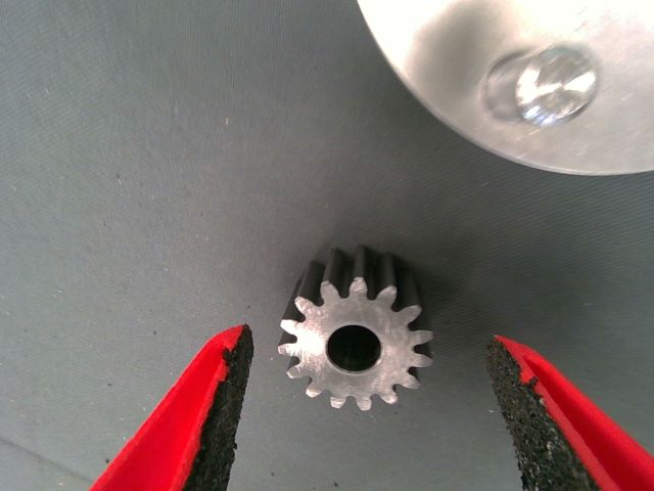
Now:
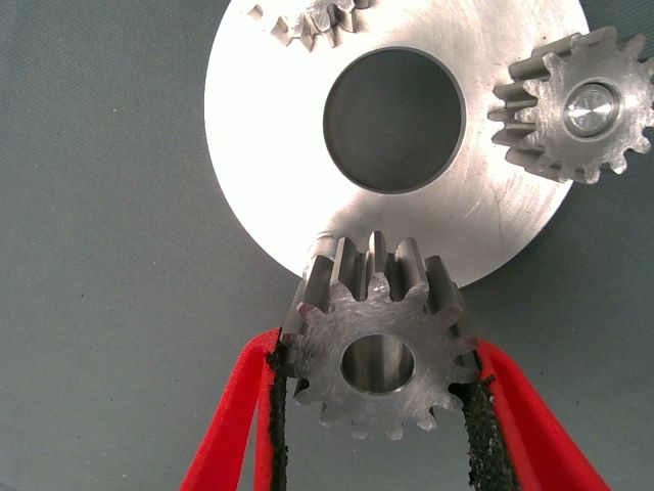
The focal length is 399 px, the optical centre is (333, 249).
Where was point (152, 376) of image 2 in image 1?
[215, 299]
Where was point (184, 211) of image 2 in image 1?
[279, 29]
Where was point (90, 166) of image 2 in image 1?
out of view
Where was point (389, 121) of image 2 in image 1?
out of view
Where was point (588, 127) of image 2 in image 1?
out of view
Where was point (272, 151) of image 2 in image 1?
out of view
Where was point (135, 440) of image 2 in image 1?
hidden
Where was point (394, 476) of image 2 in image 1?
hidden
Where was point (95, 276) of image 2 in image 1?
[138, 143]
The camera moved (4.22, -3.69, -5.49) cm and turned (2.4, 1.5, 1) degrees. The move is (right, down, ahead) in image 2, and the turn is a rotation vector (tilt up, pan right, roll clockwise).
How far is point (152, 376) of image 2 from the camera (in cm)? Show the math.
Same point in image 1: (215, 299)
Lens distortion: small
Without the rotation = (215, 299) rotated by (-2.4, -1.5, -1) degrees = (204, 319)
Shift in y = 319 - 376 = -57 px
Pixels from centre = 319 - 249 = 70 px
Depth = (focal length * move down - pixels from centre * move ahead) / shift = (399 * (-3.69) - 70 * (-5.49)) / (-57) = (-1472.31 - (-384.3)) / (-57) = -1088.01 / (-57) = 19.1 cm
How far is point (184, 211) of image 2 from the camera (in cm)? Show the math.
Same point in image 1: (279, 29)
Lens distortion: small
Without the rotation = (279, 29) rotated by (-2.4, -1.5, -1) degrees = (266, 51)
Shift in y = 51 - 211 = -160 px
Pixels from centre = 51 - 249 = -198 px
Depth = (focal length * move down - pixels from centre * move ahead) / shift = (399 * (-3.69) - (-198) * (-5.49)) / (-160) = (-1472.31 - 1087.02) / (-160) = -2559.33 / (-160) = 16.0 cm
